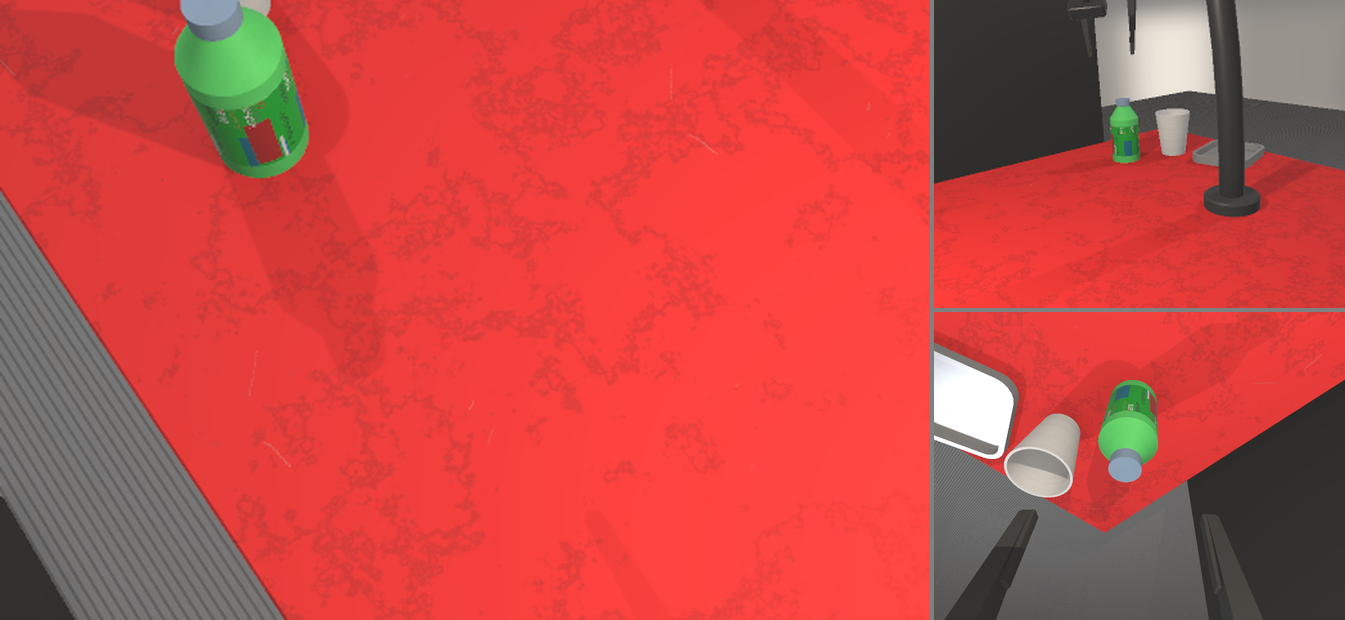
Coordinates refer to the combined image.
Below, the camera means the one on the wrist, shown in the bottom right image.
Question: What lateral offset separates the cup at x=1042, y=465 from the gripper's fingertips? Tell me briefly.
Answer: 12.4cm to the left or so.

Question: What side-to-side motion aligns the claw with the tray at x=971, y=404? Tell me briefly.
Answer: Should be 21.8cm to the left.

Question: With 45cm more along my pointing direction, would I still be short of the cup at x=1042, y=465?
Answer: No

Question: How far must the fingertips go to be at the bottle at x=1129, y=429? Tell me briefly.
Answer: 13.0cm away.

